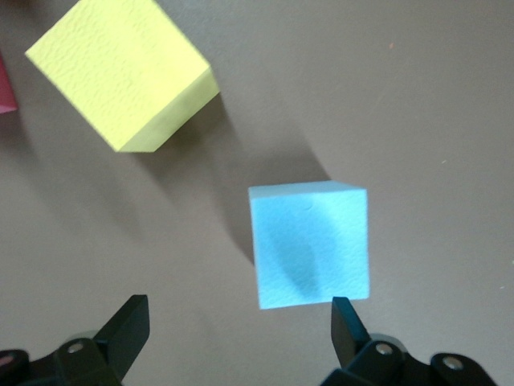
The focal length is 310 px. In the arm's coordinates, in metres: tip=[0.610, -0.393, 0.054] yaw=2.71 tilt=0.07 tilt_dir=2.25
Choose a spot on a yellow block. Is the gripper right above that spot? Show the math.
Yellow block: pixel (121, 69)
Going straight down, the gripper lands at: (239, 272)
Error right in the picture ≈ -0.052 m
Error up in the picture ≈ 0.124 m
Picture right, in the arm's axes = (cos(yaw), sin(yaw)) = (cos(2.71), sin(2.71)) = (-0.908, 0.418)
Picture up, in the arm's axes = (-sin(yaw), cos(yaw)) = (-0.418, -0.908)
Move = error right · picture right + error up · picture up = -0.052 · (-0.908, 0.418) + 0.124 · (-0.418, -0.908) = (-0.005, -0.134) m
Target = tip + move = (0.610, -0.393) + (-0.005, -0.134) = (0.605, -0.527) m
Length of the move = √((-0.005)² + (-0.134)²) = 0.134 m
Lined up (within 0.02 m)? 0.134 ≥ 0.02, so no
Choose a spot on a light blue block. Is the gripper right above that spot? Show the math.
Light blue block: pixel (309, 245)
Going straight down, the gripper lands at: (239, 272)
Error right in the picture ≈ 0.037 m
Error up in the picture ≈ 0.036 m
Picture right, in the arm's axes = (cos(yaw), sin(yaw)) = (cos(2.71), sin(2.71)) = (-0.908, 0.418)
Picture up, in the arm's axes = (-sin(yaw), cos(yaw)) = (-0.418, -0.908)
Move = error right · picture right + error up · picture up = 0.037 · (-0.908, 0.418) + 0.036 · (-0.418, -0.908) = (-0.049, -0.017) m
Target = tip + move = (0.610, -0.393) + (-0.049, -0.017) = (0.561, -0.410) m
Length of the move = √((-0.049)² + (-0.017)²) = 0.052 m
Lined up (within 0.02 m)? 0.052 ≥ 0.02, so no
